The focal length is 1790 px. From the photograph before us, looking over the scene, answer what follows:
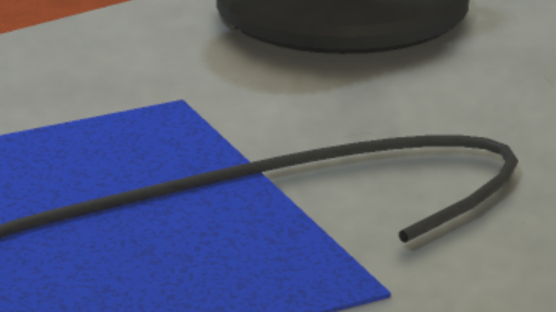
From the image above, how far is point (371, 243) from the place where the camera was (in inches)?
33.59

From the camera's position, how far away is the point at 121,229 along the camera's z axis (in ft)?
2.826

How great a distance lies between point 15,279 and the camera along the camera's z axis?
819 mm

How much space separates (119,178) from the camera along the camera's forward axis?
910mm

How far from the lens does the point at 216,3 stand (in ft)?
3.681

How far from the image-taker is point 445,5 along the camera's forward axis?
3.562 ft

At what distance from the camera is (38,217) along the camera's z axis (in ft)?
2.824

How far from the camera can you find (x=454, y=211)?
867 millimetres

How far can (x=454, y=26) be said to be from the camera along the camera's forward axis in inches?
42.89
